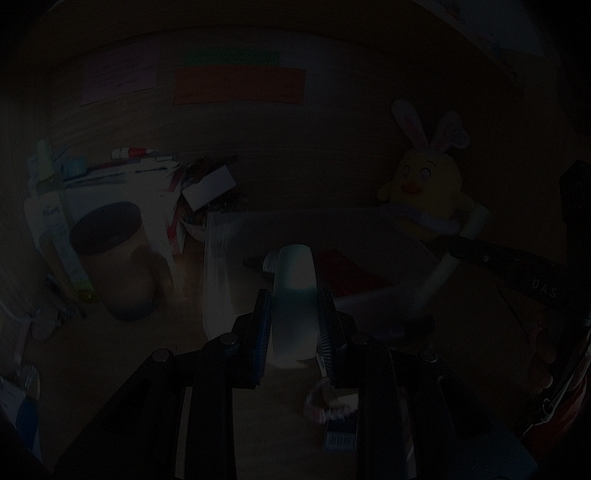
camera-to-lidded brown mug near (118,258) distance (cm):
15.9
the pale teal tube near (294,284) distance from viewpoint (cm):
11.7
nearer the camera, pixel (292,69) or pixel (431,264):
pixel (431,264)
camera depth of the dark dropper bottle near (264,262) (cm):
26.0
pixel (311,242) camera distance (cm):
33.1
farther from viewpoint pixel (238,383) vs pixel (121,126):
pixel (121,126)
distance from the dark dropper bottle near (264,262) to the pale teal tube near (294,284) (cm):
14.7
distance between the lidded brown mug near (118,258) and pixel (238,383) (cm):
17.3
